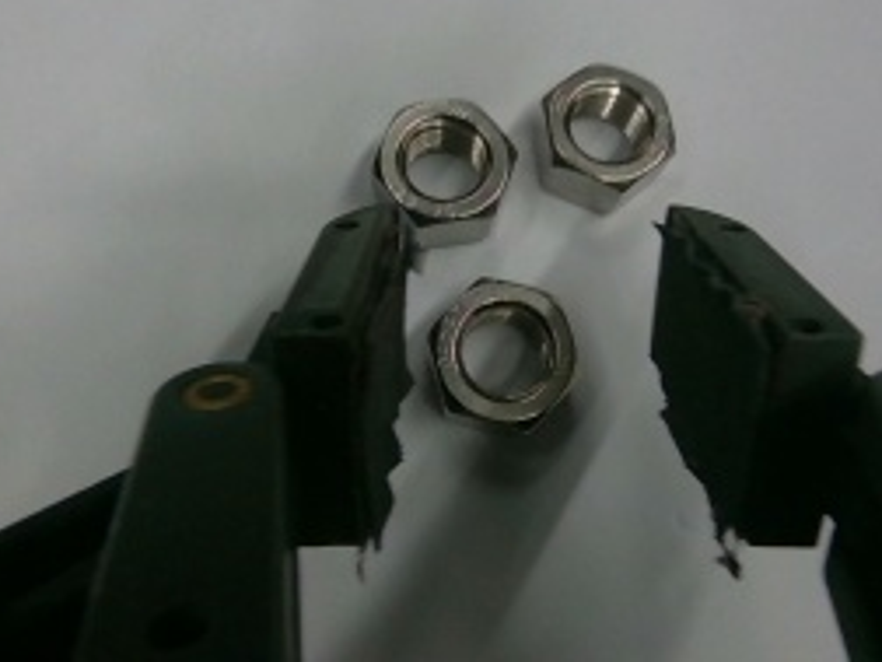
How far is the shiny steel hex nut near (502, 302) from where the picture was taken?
Roughly 11.6 centimeters
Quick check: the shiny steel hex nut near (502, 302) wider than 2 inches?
No
